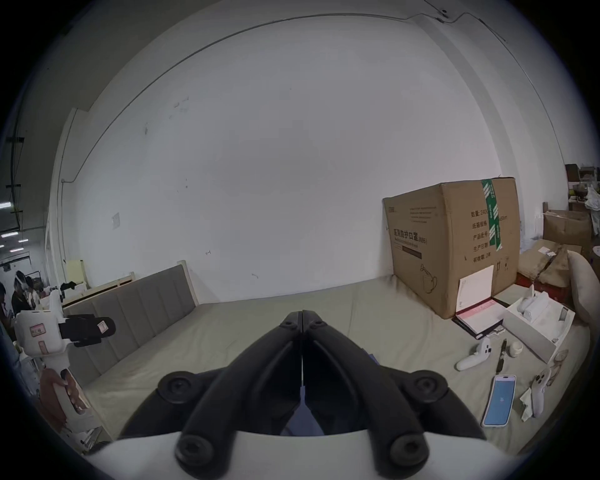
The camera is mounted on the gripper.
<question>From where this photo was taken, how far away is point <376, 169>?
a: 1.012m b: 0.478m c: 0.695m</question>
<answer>a</answer>
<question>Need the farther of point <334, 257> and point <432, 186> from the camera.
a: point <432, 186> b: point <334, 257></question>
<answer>b</answer>
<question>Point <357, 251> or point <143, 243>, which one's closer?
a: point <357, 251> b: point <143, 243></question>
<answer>a</answer>
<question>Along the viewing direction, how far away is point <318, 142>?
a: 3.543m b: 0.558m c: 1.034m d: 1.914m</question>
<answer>c</answer>
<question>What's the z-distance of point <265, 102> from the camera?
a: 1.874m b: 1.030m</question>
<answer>b</answer>
